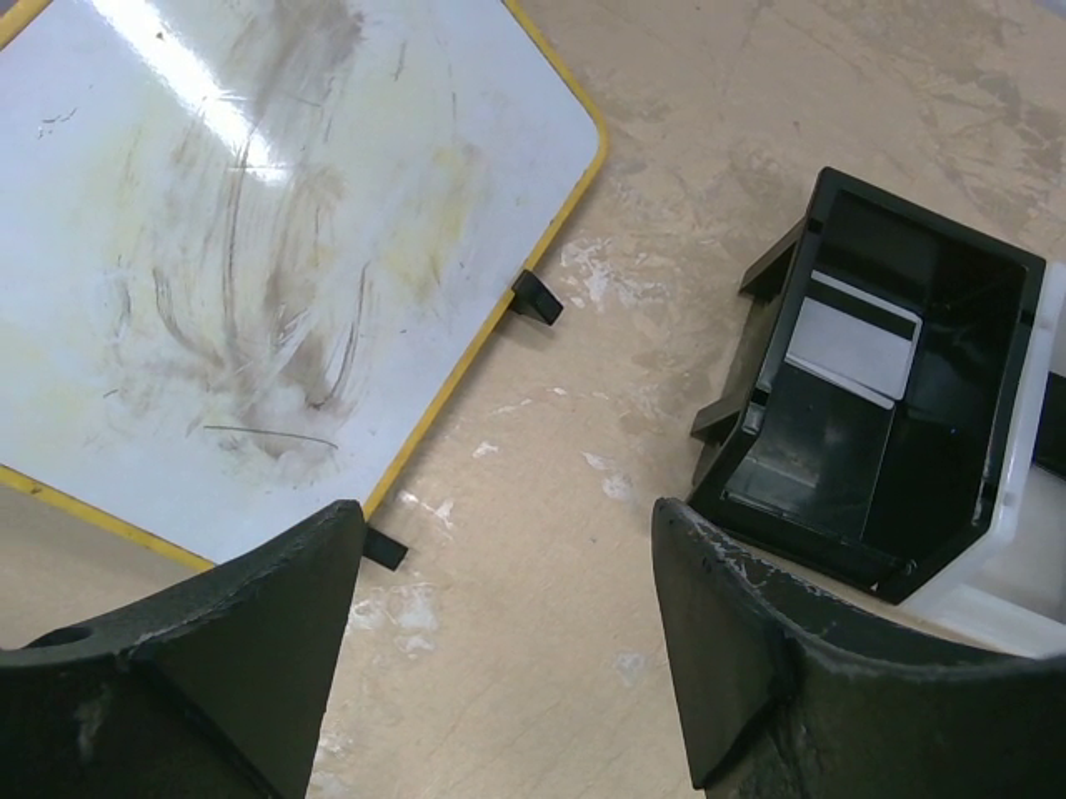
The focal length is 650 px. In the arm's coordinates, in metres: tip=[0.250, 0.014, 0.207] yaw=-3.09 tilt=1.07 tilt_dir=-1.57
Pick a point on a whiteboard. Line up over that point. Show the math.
Whiteboard: at (252, 250)
Going straight down, the gripper lands at: (485, 541)
Gap right in the image ≈ -0.099 m
Gap up in the image ≈ 0.113 m
Image right, in the arm's axes = (cos(yaw), sin(yaw)) = (cos(-3.09), sin(-3.09)) = (-0.999, -0.052)
Image up, in the arm's axes = (-sin(yaw), cos(yaw)) = (0.052, -0.999)
Move = gap right × image right + gap up × image up = -0.099 × (-0.999, -0.052) + 0.113 × (0.052, -0.999) = (0.105, -0.108) m
New position = tip + move = (0.250, 0.014) + (0.105, -0.108) = (0.355, -0.094) m
Length of the move = √(0.105² + (-0.108)²) = 0.151 m
Lined up already (within 0.02 m)? 0.151 ≥ 0.02, so no
